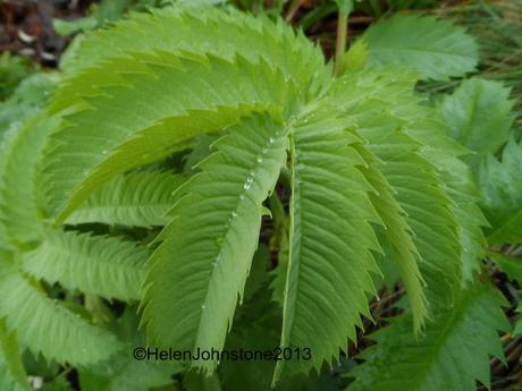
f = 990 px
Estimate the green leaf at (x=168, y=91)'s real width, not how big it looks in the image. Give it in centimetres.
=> 6.9 cm
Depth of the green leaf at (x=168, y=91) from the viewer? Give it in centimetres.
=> 49.2 cm
